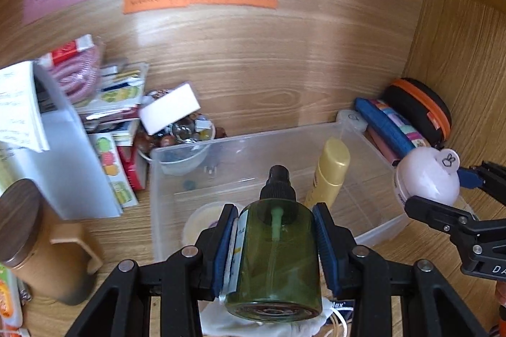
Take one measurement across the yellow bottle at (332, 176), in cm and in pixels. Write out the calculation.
Physical size ≈ 2.9 cm
Endpoints: (315, 170), (344, 180)
Size in the image = √((344 - 315)² + (180 - 170)²) = 31 px
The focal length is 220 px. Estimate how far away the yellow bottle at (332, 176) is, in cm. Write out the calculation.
Depth = focal length · physical size / size in the image = 220 · 2.9 / 31 = 20.6 cm
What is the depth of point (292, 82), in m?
0.35
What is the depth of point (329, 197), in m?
0.21
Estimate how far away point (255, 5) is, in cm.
24.8
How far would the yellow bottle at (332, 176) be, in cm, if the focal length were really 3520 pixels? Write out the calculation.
Depth = focal length · physical size / size in the image = 3520 · 2.9 / 31 = 329.3 cm
